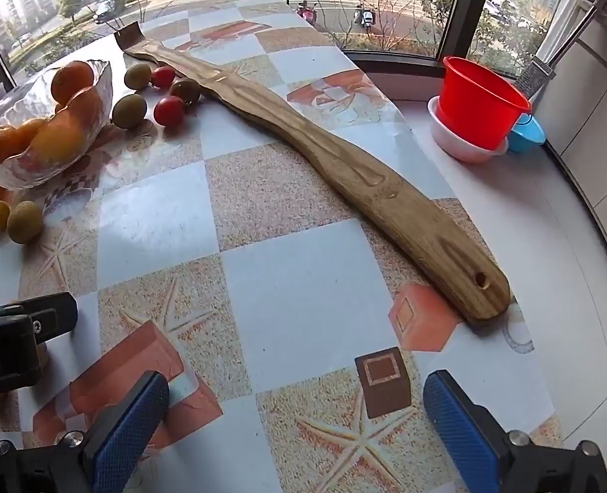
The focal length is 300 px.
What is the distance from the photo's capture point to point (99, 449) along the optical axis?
2.10 inches

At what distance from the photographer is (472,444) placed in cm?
6.5

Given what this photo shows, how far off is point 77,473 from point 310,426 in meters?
0.09

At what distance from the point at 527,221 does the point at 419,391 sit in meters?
0.42

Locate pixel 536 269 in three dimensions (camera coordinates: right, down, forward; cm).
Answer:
(32.7, 1.8, 33.3)

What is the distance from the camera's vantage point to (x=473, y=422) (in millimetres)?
69

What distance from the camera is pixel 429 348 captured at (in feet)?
0.40

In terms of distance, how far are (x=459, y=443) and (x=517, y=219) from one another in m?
0.43

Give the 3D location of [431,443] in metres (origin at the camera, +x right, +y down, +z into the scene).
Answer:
(0.056, 0.081, 0.101)

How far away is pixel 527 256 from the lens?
0.34 metres

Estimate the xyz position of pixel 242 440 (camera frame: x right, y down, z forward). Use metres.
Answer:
(-0.025, 0.078, 0.103)

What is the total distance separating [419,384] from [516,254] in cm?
34.0

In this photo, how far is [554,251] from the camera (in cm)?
35.3

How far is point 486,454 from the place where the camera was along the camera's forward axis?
57 millimetres

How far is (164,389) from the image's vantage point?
0.10 metres

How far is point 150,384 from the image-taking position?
9.1 cm

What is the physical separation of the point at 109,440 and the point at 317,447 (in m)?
0.08
